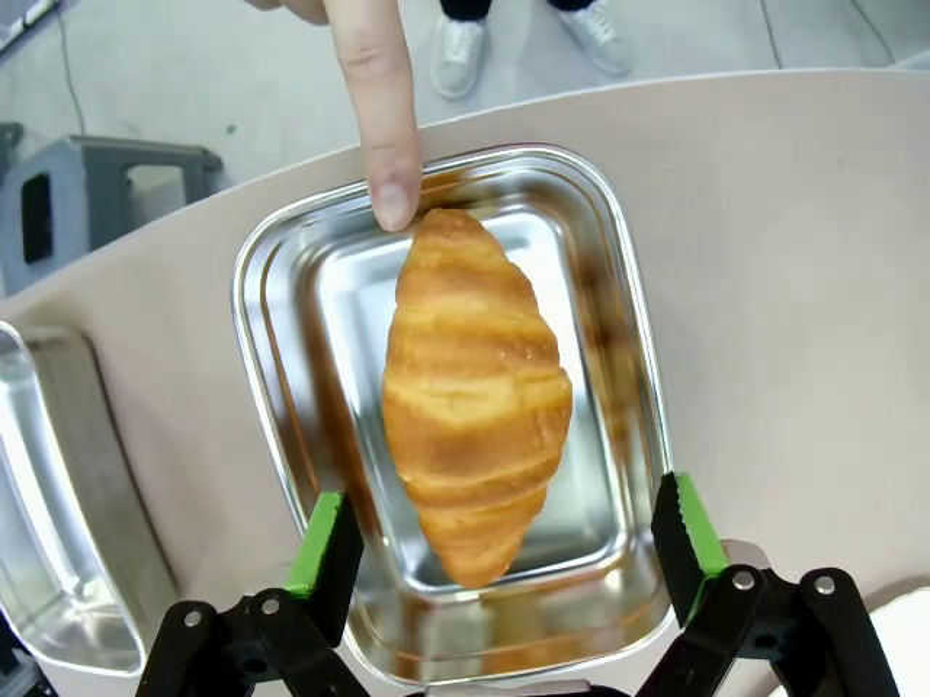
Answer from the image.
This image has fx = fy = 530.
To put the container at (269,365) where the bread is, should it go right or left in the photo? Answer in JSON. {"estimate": "right"}
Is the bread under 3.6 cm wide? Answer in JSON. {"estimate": false}
